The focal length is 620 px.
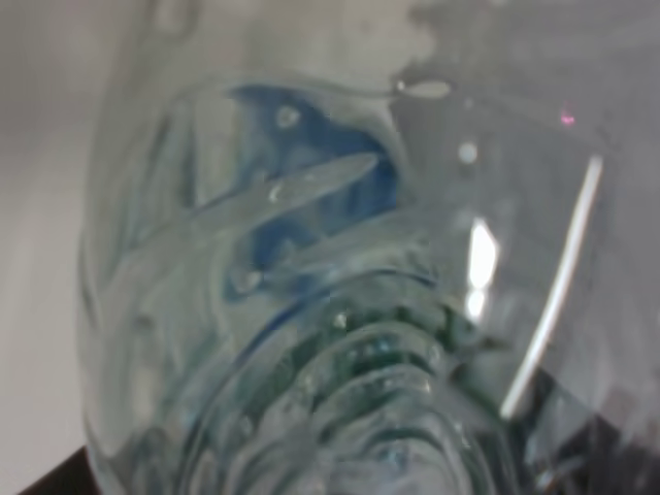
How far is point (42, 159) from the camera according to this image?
19.4 cm

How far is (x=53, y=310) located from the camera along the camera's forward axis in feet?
0.69

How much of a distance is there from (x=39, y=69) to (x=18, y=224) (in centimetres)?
4.7

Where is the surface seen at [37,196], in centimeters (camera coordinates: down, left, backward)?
(-1.7, 9.0, -19.5)

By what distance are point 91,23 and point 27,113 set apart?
1.49 inches

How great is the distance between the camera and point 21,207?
0.626 feet

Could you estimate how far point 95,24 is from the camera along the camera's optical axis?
203 mm

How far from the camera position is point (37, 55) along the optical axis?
0.616ft

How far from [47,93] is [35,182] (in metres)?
0.03

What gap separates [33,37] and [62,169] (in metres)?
0.04

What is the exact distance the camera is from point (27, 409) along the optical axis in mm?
208

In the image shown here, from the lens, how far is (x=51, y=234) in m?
0.20

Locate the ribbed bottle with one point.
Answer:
(309, 330)

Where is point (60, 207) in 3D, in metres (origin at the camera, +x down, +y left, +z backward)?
(-0.014, 0.087, -0.203)

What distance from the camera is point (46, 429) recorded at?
216mm
